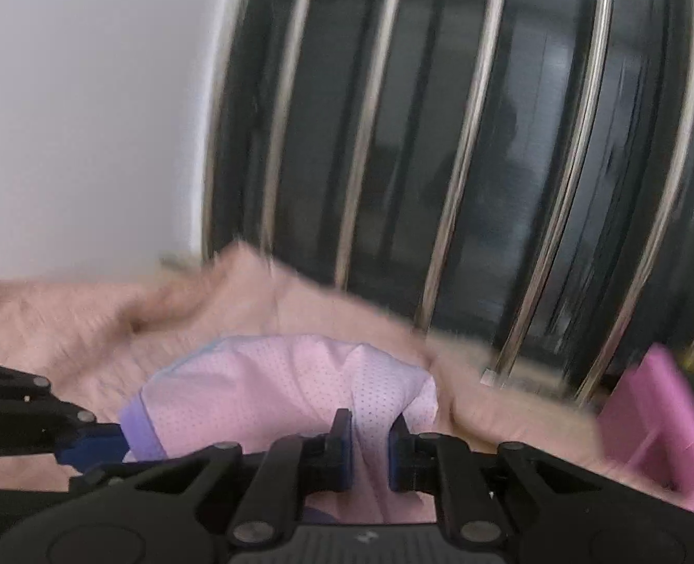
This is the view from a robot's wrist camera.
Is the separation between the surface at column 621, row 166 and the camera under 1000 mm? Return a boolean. true
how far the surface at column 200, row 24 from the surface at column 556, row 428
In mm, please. 877 mm
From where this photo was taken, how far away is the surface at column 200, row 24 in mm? 605 mm
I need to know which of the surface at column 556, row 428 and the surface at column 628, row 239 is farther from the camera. the surface at column 628, row 239
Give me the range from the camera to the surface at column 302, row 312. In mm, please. 548 mm
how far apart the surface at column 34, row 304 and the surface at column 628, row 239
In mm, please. 868 mm
